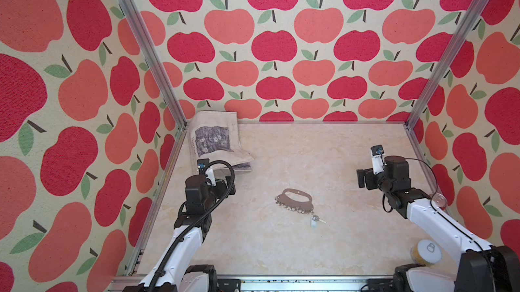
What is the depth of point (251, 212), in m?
0.936
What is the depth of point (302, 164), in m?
1.075
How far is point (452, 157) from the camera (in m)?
0.961
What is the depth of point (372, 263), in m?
0.810
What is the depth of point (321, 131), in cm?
122.2
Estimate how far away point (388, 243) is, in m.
0.848
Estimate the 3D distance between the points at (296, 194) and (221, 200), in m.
0.411
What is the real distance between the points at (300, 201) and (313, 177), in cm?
12.7
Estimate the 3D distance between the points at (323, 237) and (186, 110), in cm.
90.2
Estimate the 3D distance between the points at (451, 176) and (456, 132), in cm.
17.8
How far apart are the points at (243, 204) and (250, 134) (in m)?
0.386
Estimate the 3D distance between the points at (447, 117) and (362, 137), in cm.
35.1
